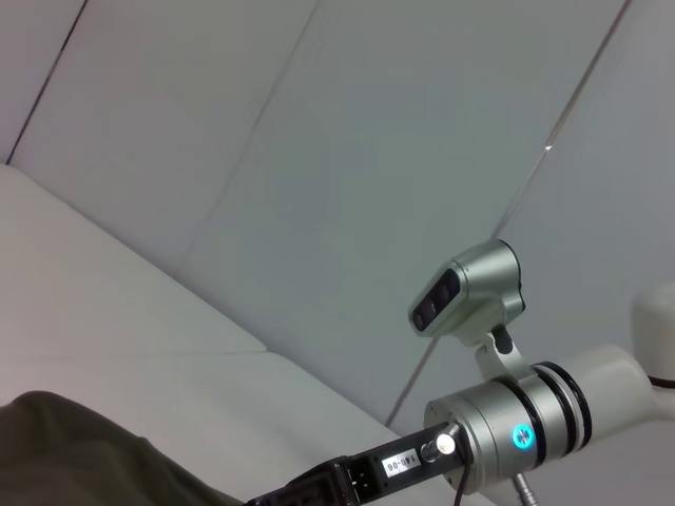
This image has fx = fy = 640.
For the surface at (492,228) and the surface at (29,114), which is farther from the camera?
The surface at (29,114)
Depth order question: does the surface at (450,373) come after the surface at (64,85) going away from the camera? Reply YES or NO.
NO
Checking: how far is the surface at (170,433) from my camera right now? [centimetres]
50.2 cm
How far is the surface at (495,255) from where the picture was taken? [centimetres]
44.9 cm
Where along the depth axis is the surface at (167,42), counting from the camera? [centimetres]
101.4 cm
